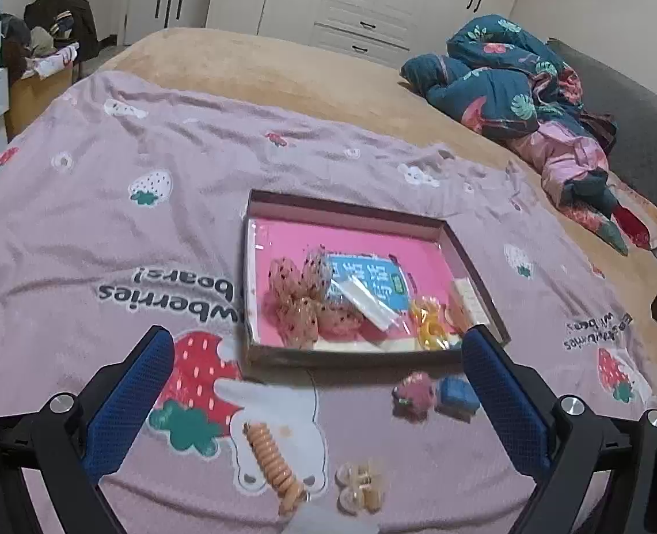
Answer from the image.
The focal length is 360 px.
Prompt: Is point (504, 145) further away from the camera than the tray at (460, 247)?
Response: yes

Prompt: So how far away from us is the pink blanket at (28, 224) in this picture?
Response: 29.6 cm

Prompt: How far does the camera sit from point (501, 406)?
Response: 8.5 cm

Prompt: Estimate the real-world distance between the tray at (460, 247) and the pink blanket at (28, 224).
Response: 57.0 cm

Prompt: For point (391, 501) and point (414, 26), whose distance to the camera is larger?
Response: point (414, 26)

Prompt: Distance of point (546, 66) from the lens?
Response: 102.3 cm

Prompt: How distant is point (504, 145) from point (216, 453)?
Response: 133.1 cm

